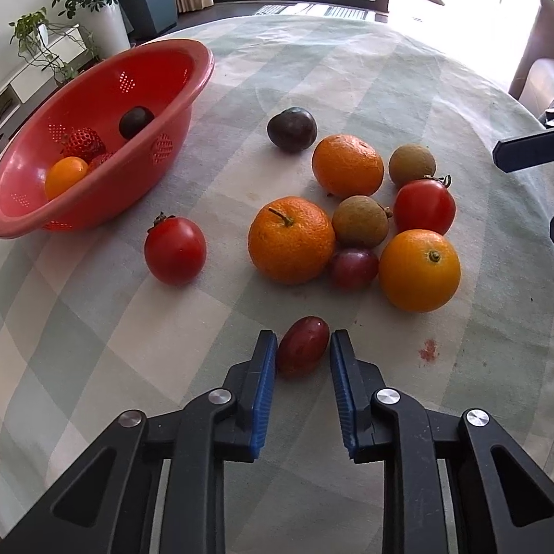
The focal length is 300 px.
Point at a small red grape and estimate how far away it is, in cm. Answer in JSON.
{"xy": [303, 352], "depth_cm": 11.5}
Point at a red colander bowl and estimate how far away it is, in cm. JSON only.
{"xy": [197, 67], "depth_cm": 14.6}
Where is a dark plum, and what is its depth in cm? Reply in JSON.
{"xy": [292, 129], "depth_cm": 16.6}
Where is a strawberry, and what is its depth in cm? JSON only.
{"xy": [82, 143], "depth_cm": 17.4}
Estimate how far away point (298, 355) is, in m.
0.115
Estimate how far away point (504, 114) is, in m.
0.201
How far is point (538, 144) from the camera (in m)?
0.116
